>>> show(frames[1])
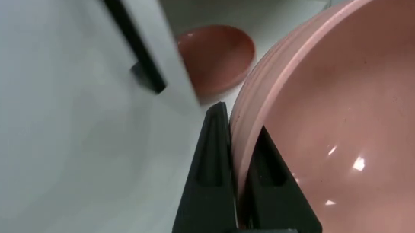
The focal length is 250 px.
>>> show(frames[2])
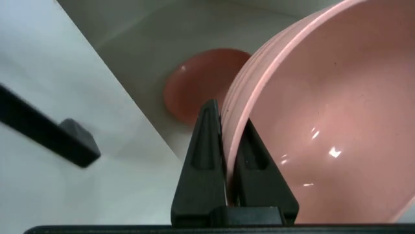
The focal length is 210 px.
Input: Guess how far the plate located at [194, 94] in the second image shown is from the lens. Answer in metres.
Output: About 0.361 m.
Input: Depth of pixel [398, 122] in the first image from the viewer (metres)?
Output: Depth: 0.155 m.
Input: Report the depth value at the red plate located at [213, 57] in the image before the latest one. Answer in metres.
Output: Somewhere near 0.427 m.
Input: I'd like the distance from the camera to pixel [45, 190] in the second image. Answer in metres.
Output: Its depth is about 0.120 m.
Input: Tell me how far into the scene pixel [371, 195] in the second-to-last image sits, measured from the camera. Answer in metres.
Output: It's about 0.162 m away.
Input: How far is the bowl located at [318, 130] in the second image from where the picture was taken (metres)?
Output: 0.166 m.
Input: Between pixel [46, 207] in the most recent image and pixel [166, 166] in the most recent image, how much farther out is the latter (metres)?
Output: By about 0.067 m.
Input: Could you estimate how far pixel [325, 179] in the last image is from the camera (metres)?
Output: Estimated at 0.166 m.
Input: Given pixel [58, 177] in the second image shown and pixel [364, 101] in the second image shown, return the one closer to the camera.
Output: That would be pixel [58, 177] in the second image shown.
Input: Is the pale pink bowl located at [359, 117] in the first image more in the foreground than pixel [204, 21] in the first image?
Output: yep
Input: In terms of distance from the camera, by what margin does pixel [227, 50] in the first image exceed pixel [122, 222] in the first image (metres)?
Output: Estimated 0.216 m.
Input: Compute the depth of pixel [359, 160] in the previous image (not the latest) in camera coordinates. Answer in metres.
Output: I'd estimate 0.165 m.
